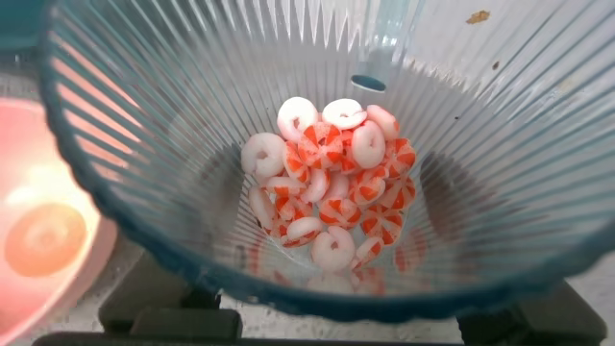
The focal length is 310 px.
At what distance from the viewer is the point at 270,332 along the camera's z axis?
0.224 m

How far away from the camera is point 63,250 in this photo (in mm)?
226

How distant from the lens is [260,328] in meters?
0.224

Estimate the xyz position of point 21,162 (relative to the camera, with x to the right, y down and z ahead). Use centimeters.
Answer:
(-19.9, -0.9, 21.7)

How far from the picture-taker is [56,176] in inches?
8.96

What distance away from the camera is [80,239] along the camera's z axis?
0.229 m

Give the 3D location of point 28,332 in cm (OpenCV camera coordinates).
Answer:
(-13.7, 7.7, 15.3)

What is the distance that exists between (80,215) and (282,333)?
17.5 cm

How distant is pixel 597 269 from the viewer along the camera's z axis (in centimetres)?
26.4

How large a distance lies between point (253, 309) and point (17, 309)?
5.98 inches

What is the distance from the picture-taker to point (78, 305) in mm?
219

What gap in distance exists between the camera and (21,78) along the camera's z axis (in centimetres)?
27.3

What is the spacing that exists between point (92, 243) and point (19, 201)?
0.119 metres

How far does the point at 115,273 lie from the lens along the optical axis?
0.228 m

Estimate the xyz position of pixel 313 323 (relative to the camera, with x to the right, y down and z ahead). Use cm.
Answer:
(0.6, 10.8, 22.8)
